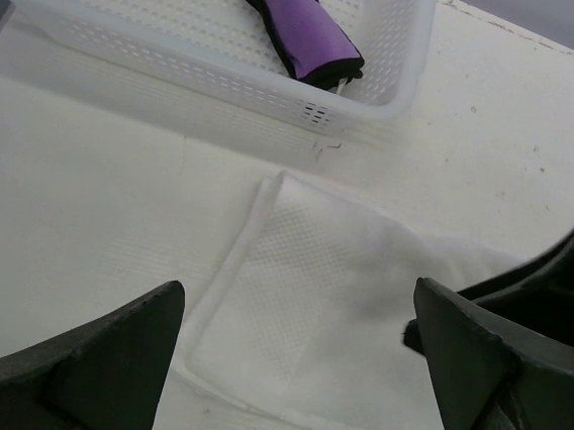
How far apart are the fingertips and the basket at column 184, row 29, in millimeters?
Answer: 342 mm
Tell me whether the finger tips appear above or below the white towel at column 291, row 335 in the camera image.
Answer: Above
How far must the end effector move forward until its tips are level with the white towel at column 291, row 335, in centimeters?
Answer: 6.5 cm
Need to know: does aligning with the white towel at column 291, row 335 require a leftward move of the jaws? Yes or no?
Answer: Yes
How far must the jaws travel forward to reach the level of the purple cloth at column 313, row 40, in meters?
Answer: 0.283 m
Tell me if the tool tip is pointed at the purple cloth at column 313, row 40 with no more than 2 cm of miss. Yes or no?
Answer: No
